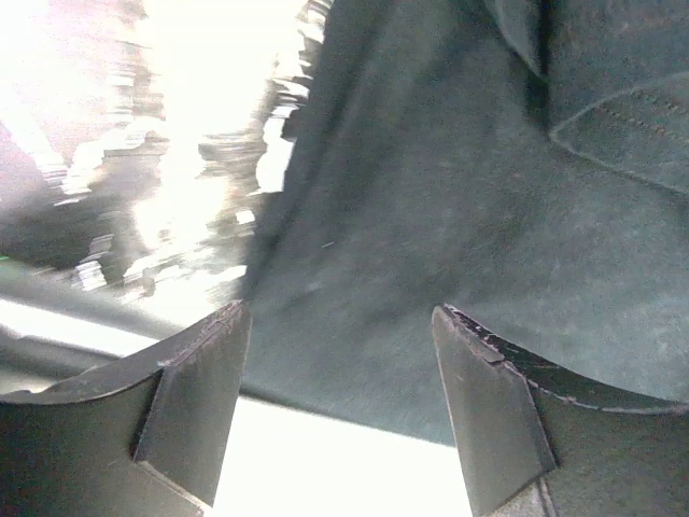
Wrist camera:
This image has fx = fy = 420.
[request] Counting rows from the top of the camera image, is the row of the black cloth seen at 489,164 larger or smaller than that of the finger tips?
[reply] smaller
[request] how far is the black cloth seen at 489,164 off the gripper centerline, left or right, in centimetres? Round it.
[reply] right by 5
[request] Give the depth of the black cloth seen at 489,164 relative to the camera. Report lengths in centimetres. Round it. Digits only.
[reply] 15
